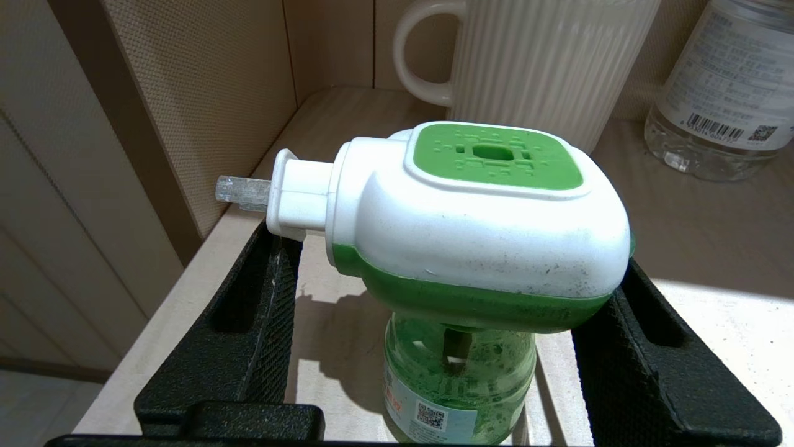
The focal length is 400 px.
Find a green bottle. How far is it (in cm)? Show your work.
Position in the image: (458, 379)
Opposite edges: (384, 375), (525, 396)
Size in pixels = √((525 − 384)² + (396 − 375)²) = 143 px
Real size ≈ 3.6 cm
Distance = focal length × real size / size in pixels = 400 × 3.6 / 143 = 10.1 cm
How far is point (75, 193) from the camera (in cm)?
48.3
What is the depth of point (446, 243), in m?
0.064
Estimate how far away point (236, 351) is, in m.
0.065
